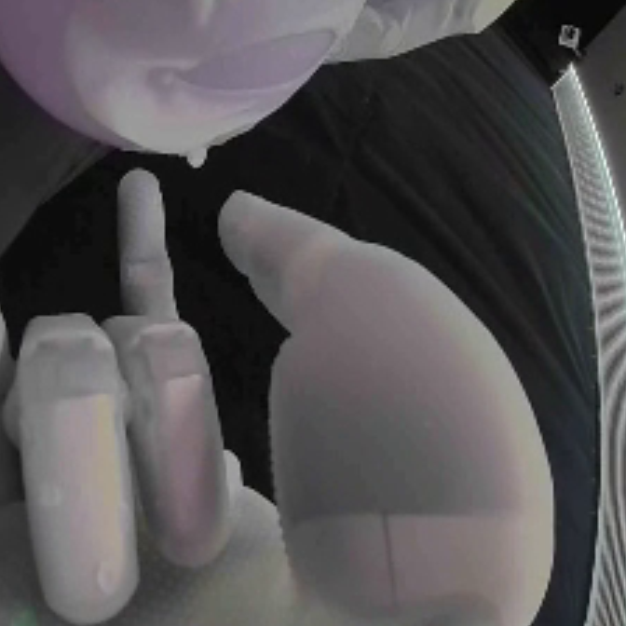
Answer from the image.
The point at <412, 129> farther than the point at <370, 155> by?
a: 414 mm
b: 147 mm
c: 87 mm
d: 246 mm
b
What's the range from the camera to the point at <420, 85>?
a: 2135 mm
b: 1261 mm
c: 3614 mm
b
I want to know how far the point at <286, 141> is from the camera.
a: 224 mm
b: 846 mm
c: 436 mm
b
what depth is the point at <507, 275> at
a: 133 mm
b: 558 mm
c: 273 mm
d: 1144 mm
d
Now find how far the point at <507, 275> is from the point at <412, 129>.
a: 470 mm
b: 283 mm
a
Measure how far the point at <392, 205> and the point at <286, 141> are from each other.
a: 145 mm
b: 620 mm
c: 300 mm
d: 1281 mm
c
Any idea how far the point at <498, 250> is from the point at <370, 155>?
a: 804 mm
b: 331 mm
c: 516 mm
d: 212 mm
c
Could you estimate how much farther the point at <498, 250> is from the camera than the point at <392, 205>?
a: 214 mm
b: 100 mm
a
